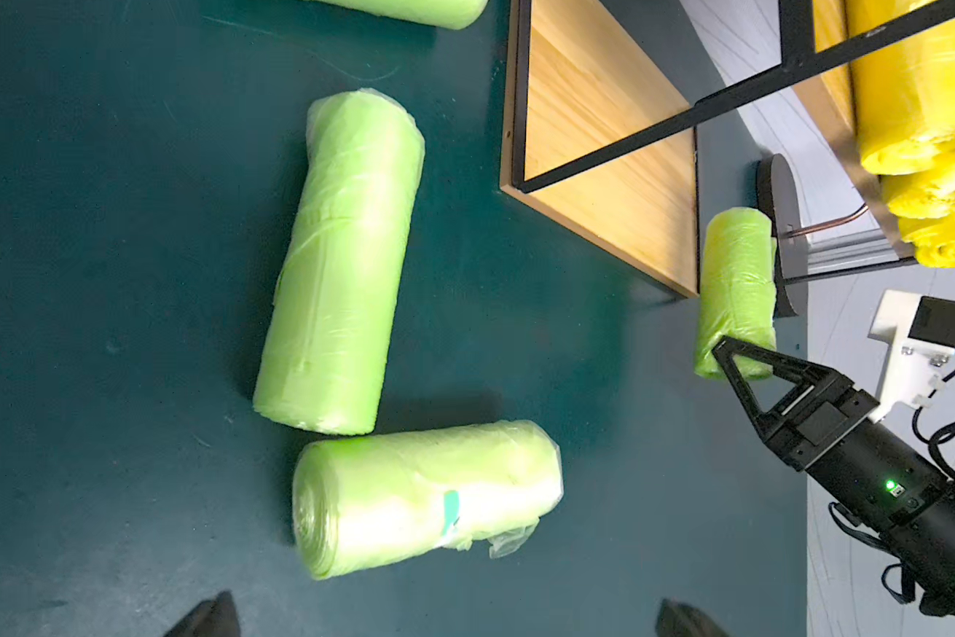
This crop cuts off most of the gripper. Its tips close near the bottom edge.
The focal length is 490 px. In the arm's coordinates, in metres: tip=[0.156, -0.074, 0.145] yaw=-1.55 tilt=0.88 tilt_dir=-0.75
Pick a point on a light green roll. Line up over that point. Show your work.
Light green roll: pixel (390, 498)
Spot straight below the gripper: (227, 520)
Gap right in the image: about 0.050 m
Gap up in the image: about 0.008 m
Image right, in the arm's axes = (cos(yaw), sin(yaw)) = (cos(-1.55), sin(-1.55)) = (0.021, -1.000)
Image up, in the arm's axes = (-sin(yaw), cos(yaw)) = (1.000, 0.021)
Move = gap right * image right + gap up * image up = 0.050 * (0.021, -1.000) + 0.008 * (1.000, 0.021) = (0.009, -0.050) m
Goal = tip + move = (0.156, -0.074) + (0.009, -0.050) = (0.165, -0.124) m
Distance to move = sqrt(0.009^2 + (-0.050)^2) = 0.051 m
Lined up before moving (within 0.02 m)? 0.051 >= 0.02, so no
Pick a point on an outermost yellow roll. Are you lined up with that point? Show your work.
Outermost yellow roll: pixel (924, 84)
Spot straight below the gripper: (227, 520)
Gap right in the image: about 0.214 m
Gap up in the image: about 0.168 m
Image right, in the arm's axes = (cos(yaw), sin(yaw)) = (cos(-1.55), sin(-1.55)) = (0.021, -1.000)
Image up, in the arm's axes = (-sin(yaw), cos(yaw)) = (1.000, 0.021)
Move = gap right * image right + gap up * image up = 0.214 * (0.021, -1.000) + 0.168 * (1.000, 0.021) = (0.172, -0.210) m
Goal = tip + move = (0.156, -0.074) + (0.172, -0.210) = (0.328, -0.284) m
Distance to move = sqrt(0.172^2 + (-0.210)^2) = 0.271 m
Lined up (within 0.02 m)? 0.271 >= 0.02, so no
